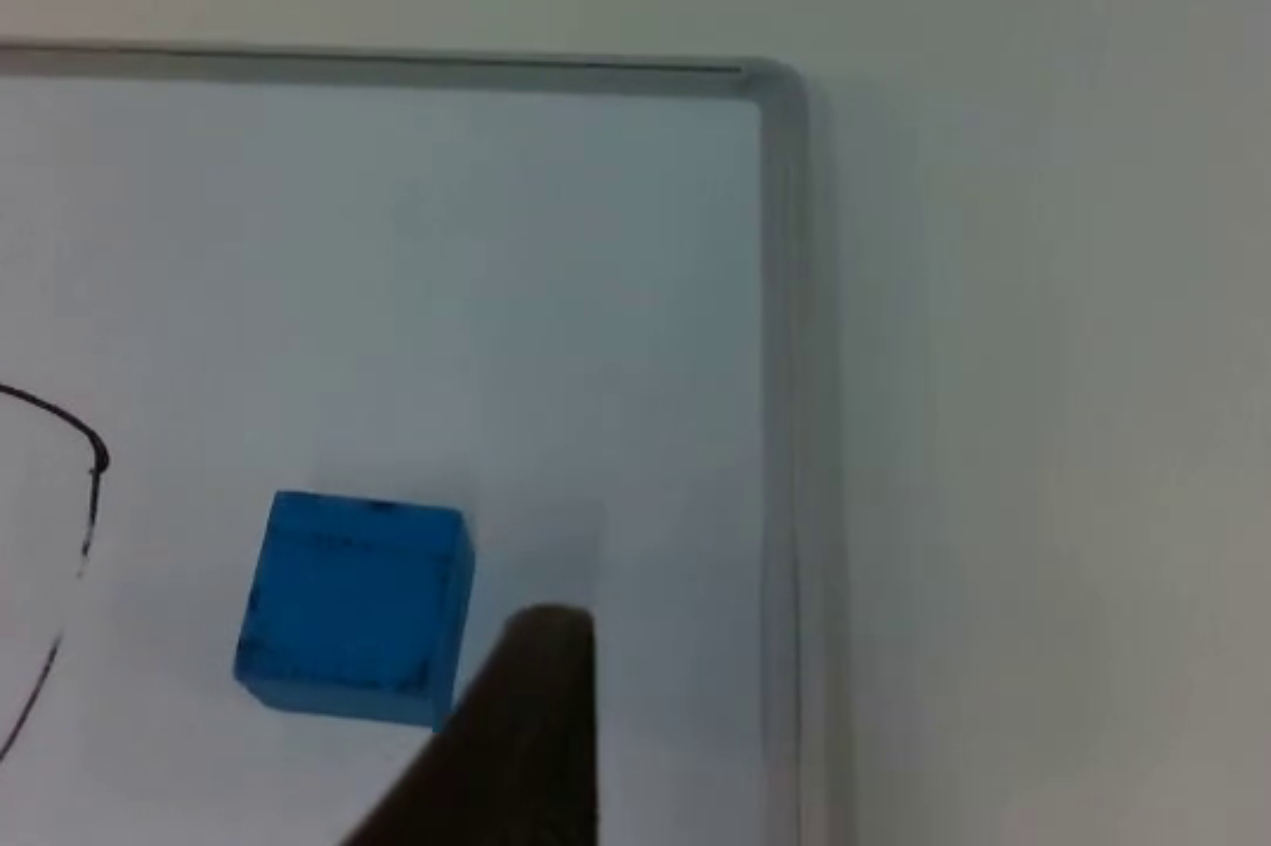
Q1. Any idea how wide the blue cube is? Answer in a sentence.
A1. Side to side, the width of the blue cube is about 0.057 metres.

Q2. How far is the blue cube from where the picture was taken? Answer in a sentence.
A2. The camera sees the blue cube at a depth of 0.371 metres.

